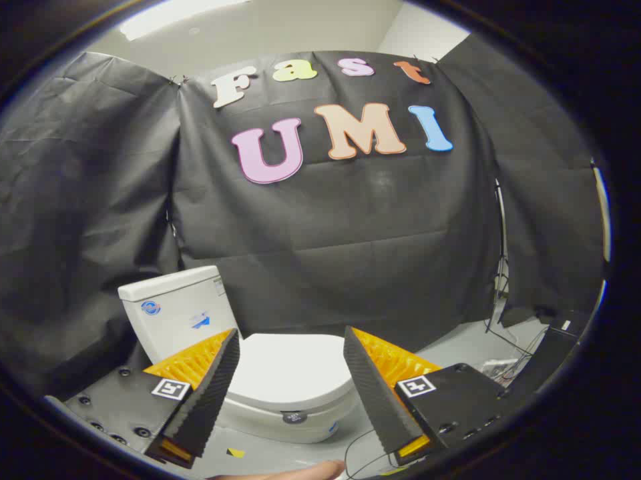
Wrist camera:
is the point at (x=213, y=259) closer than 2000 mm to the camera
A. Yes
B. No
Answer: A. Yes
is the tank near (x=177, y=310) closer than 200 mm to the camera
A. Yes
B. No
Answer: B. No
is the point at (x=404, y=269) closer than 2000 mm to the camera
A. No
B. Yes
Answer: B. Yes
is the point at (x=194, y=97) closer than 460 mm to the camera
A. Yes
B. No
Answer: B. No
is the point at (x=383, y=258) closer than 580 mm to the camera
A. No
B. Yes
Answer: A. No
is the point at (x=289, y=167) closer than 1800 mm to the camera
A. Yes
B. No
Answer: A. Yes
